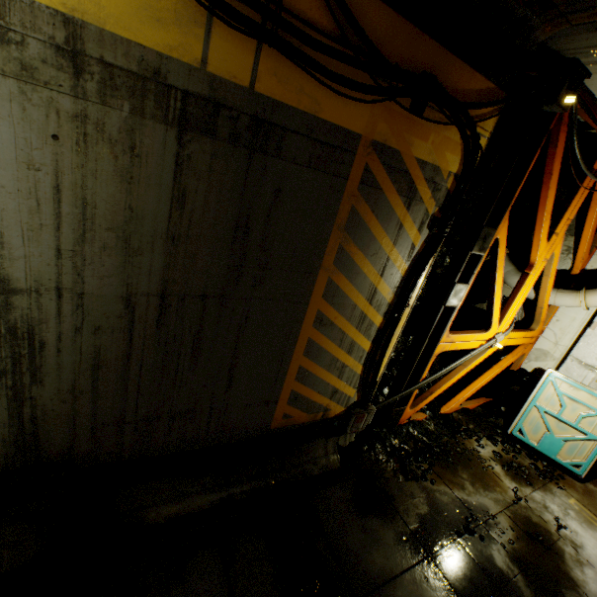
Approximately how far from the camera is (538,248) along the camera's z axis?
21.7 ft

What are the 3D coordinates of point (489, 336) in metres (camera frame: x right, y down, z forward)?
(4.45, 0.89, 7.41)

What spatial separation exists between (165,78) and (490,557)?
7.81m

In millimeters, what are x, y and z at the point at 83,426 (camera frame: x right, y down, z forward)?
(-2440, 1453, 3564)

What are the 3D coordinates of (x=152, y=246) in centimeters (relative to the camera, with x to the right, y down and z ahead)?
(-141, -50, 304)

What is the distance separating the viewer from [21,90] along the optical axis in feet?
7.12

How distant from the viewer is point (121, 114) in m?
2.48

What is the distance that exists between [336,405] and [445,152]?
4.35 meters

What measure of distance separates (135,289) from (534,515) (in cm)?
823

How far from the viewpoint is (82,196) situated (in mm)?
2600

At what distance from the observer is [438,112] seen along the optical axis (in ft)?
12.7

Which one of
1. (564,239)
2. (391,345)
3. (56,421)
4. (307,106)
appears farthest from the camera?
(564,239)

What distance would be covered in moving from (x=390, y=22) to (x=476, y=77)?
1.49 metres

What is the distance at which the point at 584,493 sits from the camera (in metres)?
7.22

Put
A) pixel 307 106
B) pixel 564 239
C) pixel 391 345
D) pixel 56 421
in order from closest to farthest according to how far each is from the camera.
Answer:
pixel 307 106 < pixel 56 421 < pixel 391 345 < pixel 564 239

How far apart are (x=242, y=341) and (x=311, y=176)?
217cm

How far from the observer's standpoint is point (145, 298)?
323 centimetres

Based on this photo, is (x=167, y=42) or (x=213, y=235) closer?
(x=167, y=42)

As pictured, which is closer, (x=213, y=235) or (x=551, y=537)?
(x=213, y=235)

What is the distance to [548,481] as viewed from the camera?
23.7 ft

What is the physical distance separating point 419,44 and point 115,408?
5.24 m

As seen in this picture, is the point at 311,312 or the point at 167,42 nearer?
the point at 167,42

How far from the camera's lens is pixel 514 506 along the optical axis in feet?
20.7
